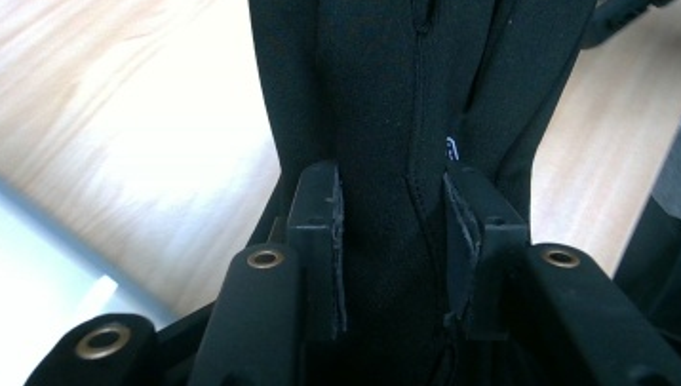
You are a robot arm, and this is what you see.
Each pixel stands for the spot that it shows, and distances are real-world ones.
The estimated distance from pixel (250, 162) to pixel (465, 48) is 0.19m.
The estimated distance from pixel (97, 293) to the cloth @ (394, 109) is 0.22m.
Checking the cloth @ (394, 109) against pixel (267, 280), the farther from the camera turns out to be the cloth @ (394, 109).
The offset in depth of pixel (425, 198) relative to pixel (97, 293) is -0.14m.
